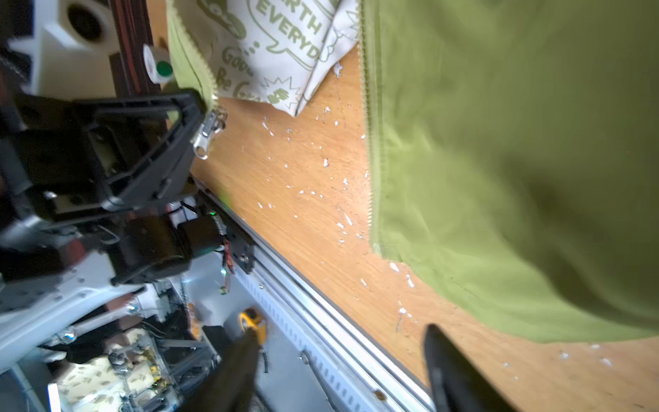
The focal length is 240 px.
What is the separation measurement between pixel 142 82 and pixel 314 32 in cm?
55.7

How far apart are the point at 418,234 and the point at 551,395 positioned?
131 mm

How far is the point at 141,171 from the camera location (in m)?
0.15

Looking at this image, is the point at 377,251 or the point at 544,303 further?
the point at 377,251

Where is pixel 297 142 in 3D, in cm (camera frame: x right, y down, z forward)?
(-3.4, -6.4, 26.0)

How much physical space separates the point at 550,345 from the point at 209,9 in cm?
28.4

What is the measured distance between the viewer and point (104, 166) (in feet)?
0.49

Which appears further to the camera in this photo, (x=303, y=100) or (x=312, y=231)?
(x=312, y=231)

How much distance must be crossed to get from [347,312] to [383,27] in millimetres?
258

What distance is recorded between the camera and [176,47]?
137mm

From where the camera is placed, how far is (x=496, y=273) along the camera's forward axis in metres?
0.12

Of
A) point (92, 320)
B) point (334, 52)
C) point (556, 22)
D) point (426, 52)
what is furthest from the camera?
point (92, 320)

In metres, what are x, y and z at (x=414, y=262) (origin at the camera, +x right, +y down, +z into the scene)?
(0.069, 0.042, 0.189)

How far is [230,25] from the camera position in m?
0.15

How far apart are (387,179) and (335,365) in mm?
256

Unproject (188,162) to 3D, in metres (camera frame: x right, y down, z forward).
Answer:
(-0.099, -0.029, 0.171)

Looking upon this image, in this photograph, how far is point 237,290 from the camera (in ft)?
1.59

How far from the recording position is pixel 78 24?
0.16 meters

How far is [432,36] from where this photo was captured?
0.13 meters

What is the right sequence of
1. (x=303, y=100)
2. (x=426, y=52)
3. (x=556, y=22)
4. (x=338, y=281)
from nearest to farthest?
(x=556, y=22), (x=426, y=52), (x=303, y=100), (x=338, y=281)

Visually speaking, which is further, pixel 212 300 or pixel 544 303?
pixel 212 300

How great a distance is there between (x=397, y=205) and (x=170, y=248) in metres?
0.33

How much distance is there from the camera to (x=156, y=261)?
0.34 metres
